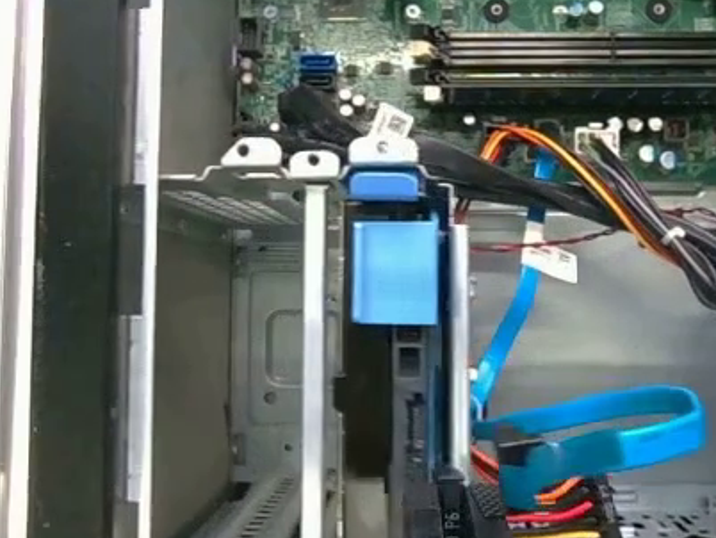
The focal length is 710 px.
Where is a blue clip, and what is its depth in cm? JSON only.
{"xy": [533, 464], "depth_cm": 18.3}
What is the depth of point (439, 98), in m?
0.30
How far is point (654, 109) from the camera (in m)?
0.32
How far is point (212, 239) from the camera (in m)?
0.30
